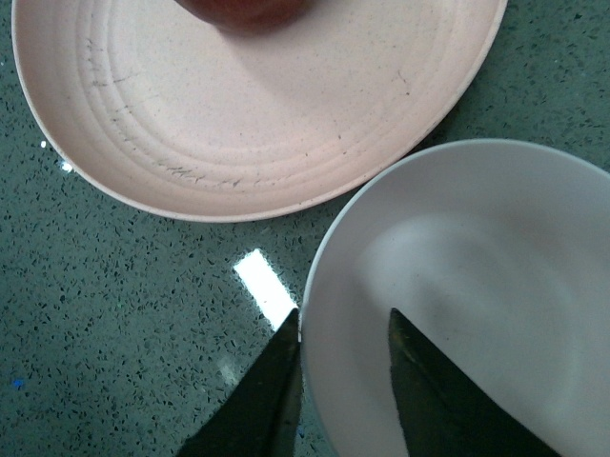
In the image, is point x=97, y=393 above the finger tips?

No.

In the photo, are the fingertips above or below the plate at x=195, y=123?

Below.

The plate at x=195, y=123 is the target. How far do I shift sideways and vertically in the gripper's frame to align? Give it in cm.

Left: 6.1 centimeters / up: 2.4 centimeters.

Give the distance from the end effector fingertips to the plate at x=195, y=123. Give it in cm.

12.8 centimeters.

